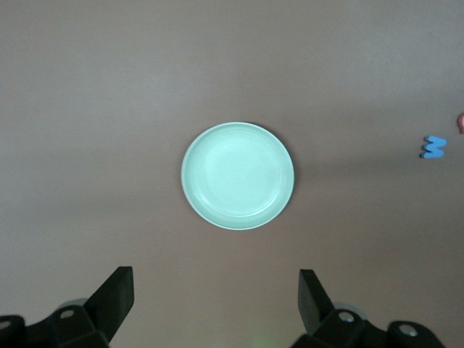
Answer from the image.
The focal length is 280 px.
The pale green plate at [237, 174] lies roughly 36.1 centimeters from the fingertips.
